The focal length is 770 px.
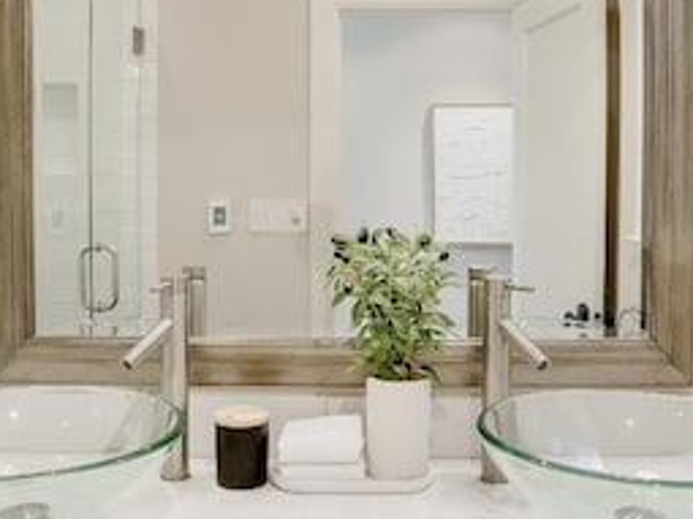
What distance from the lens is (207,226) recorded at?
4.23ft

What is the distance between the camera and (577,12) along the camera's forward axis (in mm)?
1250

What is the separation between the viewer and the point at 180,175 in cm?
129

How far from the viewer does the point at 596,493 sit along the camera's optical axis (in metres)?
0.89

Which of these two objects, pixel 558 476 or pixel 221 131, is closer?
pixel 558 476

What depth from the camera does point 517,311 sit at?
1.29 meters

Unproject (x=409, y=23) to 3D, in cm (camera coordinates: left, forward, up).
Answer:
(-10, 126, 40)

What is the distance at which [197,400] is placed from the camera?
1311 millimetres

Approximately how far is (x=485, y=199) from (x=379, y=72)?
10.8 inches

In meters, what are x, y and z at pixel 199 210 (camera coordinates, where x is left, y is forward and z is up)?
(0.25, 1.29, 0.09)

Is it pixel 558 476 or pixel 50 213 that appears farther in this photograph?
pixel 50 213

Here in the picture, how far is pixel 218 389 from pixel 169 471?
158 mm

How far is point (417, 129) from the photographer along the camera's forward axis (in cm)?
127

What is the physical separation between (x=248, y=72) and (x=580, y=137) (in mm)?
566

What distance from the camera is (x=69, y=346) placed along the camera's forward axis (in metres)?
1.29

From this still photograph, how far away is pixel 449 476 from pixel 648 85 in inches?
28.1

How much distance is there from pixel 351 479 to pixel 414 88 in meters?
0.63

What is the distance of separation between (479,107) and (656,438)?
1.92ft

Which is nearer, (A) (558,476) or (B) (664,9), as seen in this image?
(A) (558,476)

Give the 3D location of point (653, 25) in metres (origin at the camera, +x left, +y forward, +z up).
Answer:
(-0.51, 1.26, 0.39)

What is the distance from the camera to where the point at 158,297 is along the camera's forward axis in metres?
1.25
